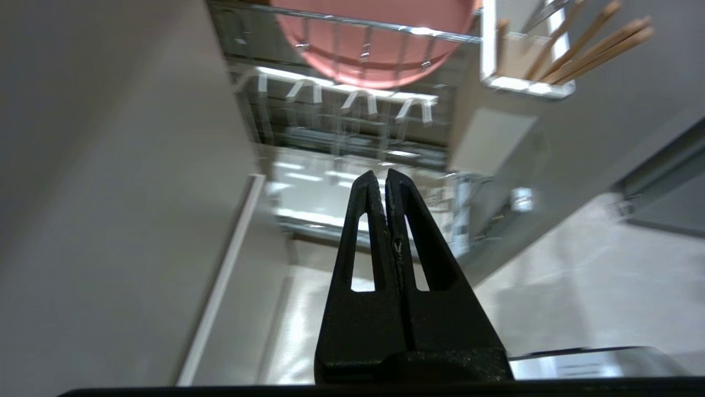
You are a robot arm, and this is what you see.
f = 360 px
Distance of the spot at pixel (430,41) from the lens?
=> 36.7 cm
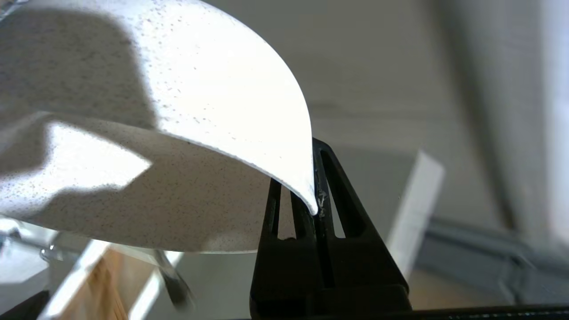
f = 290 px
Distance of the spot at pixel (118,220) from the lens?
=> 17.1 cm
